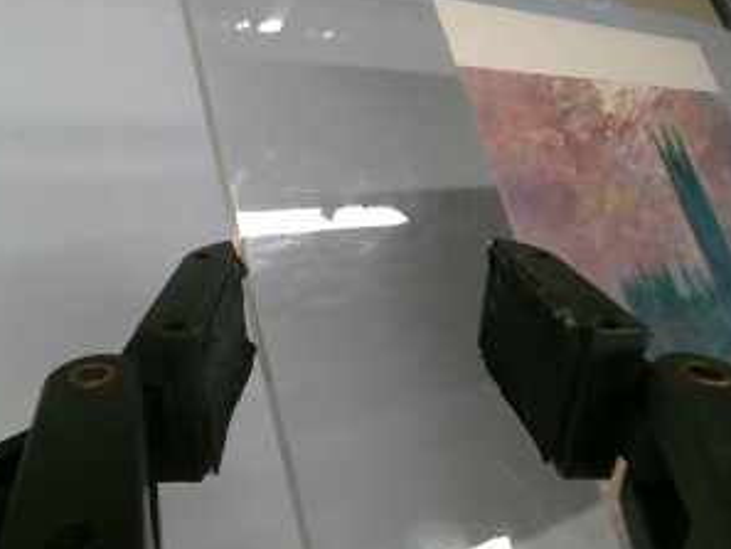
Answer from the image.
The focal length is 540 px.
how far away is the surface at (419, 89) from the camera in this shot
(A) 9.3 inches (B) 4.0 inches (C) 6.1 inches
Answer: A
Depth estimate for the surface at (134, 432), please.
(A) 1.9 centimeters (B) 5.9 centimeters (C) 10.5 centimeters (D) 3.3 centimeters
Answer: B
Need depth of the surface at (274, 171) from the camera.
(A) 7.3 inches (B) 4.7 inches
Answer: A
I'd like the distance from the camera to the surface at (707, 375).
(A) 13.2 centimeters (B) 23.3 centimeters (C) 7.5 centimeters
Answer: C
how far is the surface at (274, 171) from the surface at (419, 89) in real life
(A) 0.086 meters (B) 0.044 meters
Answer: A
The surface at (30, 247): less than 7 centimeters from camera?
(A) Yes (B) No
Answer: B
